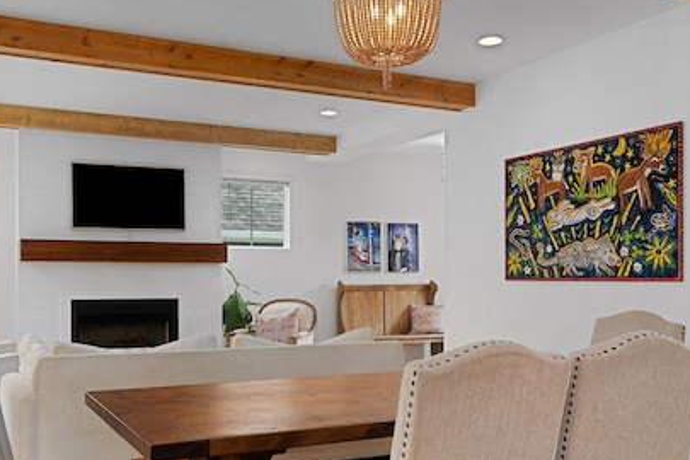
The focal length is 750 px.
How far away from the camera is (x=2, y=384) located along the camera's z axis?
11.7ft

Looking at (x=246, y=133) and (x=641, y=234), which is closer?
(x=641, y=234)

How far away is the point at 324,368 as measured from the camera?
3.79 metres

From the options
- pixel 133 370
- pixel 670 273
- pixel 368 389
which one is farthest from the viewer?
pixel 670 273

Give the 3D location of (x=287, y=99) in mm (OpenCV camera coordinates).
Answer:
(-482, -1073, 6242)

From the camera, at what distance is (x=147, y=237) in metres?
7.24

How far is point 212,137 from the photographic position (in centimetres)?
722

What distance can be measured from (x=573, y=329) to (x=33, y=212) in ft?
15.8

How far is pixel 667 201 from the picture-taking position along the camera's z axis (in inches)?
163

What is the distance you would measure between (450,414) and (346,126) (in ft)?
19.8

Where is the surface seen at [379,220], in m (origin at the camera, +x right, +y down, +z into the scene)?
(0.40, -0.11, 8.90)

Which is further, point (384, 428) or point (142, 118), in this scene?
point (142, 118)

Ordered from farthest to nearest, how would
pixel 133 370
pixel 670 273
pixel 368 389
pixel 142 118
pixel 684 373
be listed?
pixel 142 118, pixel 670 273, pixel 133 370, pixel 368 389, pixel 684 373

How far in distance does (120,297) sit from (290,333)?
1717 mm

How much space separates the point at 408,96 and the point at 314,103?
1.17 m

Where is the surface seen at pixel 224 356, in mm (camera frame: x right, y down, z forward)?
(-578, 607, 3525)

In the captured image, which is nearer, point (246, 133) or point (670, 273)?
point (670, 273)

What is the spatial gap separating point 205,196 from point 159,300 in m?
1.14

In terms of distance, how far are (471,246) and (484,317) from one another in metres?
0.56

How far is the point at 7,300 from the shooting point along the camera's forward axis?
702cm

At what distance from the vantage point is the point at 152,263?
23.6ft

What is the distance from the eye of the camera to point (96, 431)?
10.7ft

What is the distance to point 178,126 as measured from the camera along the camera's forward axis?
7.12 meters
